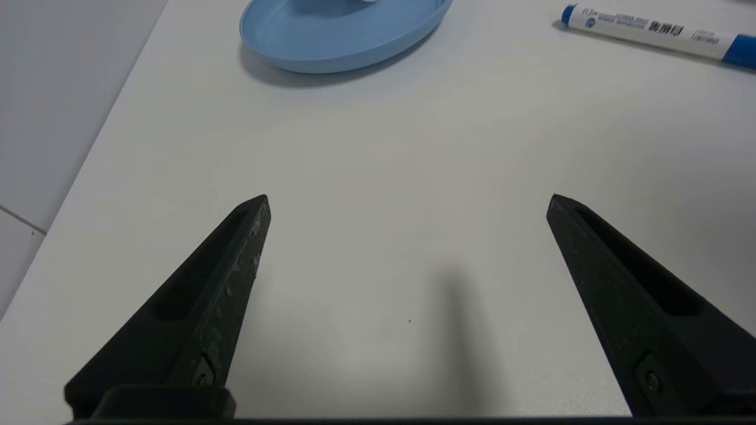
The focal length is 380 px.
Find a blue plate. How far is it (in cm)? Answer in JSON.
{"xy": [316, 36], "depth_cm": 34.8}
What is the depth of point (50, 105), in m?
0.291
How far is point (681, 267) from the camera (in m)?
0.171
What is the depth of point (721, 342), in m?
0.069
